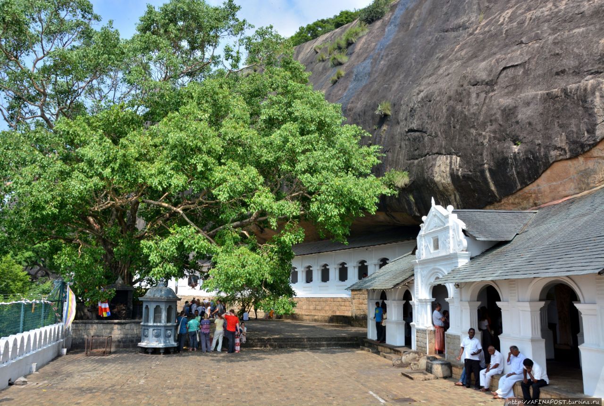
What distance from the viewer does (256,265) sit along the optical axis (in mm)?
15484

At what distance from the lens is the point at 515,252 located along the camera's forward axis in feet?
38.0

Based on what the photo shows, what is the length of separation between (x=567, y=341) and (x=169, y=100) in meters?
17.1

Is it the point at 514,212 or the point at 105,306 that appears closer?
the point at 514,212

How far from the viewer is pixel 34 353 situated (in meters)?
13.0

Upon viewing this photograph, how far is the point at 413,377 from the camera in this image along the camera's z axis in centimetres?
1261

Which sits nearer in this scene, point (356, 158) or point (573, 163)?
point (573, 163)

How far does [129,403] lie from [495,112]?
49.8 ft

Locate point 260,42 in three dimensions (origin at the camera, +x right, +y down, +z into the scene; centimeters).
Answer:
(-198, -771, 2294)

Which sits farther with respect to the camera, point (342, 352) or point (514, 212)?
point (342, 352)

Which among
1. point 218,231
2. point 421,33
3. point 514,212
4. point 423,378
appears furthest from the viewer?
point 421,33

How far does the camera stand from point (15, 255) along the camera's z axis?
63.8ft

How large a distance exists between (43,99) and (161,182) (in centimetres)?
882

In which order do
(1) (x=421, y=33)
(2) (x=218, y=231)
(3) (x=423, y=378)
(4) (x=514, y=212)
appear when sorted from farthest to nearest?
(1) (x=421, y=33) > (2) (x=218, y=231) > (4) (x=514, y=212) > (3) (x=423, y=378)

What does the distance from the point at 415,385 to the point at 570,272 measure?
510cm

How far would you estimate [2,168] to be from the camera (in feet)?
54.4

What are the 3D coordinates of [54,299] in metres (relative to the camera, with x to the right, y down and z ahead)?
(-8.88, 3.47, 17.17)

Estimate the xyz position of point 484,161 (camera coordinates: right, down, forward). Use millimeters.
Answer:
(6800, -1535, 17766)

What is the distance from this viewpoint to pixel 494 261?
11.8 m

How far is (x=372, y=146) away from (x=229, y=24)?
9.08 metres

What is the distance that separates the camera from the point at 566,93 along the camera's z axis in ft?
50.8

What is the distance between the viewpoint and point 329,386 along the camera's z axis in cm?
1170

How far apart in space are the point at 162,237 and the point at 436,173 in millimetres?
11196
